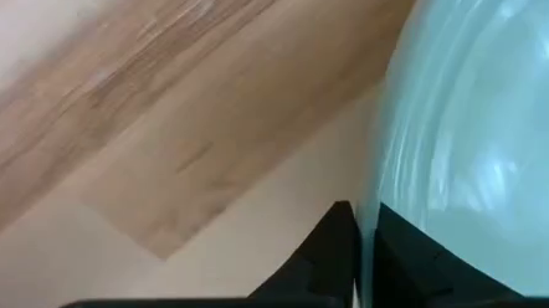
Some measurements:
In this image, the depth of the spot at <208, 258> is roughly 16.7 cm.
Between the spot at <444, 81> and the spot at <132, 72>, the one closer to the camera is the spot at <444, 81>.
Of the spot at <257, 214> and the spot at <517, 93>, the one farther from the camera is the spot at <257, 214>.
